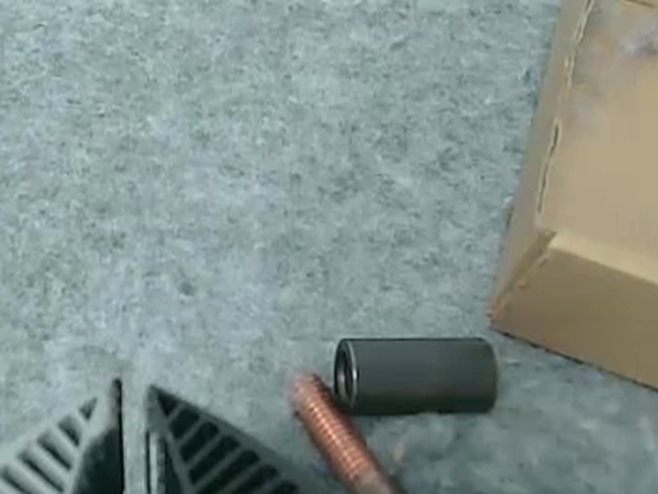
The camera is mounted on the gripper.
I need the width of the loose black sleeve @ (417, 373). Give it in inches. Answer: 0.7
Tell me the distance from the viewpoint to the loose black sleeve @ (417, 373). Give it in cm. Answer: 18.7
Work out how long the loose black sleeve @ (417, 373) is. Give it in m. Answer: 0.036
